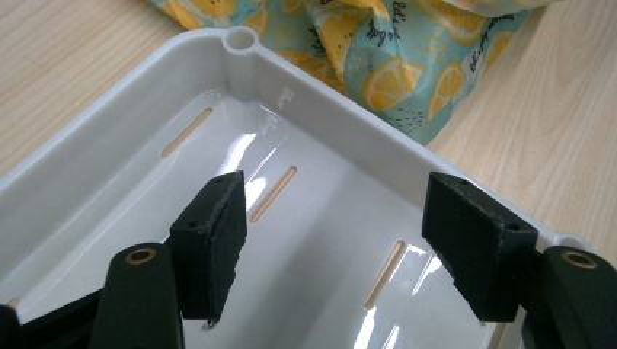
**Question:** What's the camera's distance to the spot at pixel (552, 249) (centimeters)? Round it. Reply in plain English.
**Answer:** The camera depth at the spot at pixel (552, 249) is 7 centimetres.

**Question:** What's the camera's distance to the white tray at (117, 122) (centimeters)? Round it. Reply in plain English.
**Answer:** The camera depth at the white tray at (117, 122) is 13 centimetres.

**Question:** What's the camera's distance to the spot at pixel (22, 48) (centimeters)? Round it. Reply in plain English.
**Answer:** The camera depth at the spot at pixel (22, 48) is 17 centimetres.

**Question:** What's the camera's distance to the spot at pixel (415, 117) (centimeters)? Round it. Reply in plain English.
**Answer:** The camera depth at the spot at pixel (415, 117) is 13 centimetres.

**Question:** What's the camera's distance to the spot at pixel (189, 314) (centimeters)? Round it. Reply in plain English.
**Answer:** The camera depth at the spot at pixel (189, 314) is 7 centimetres.

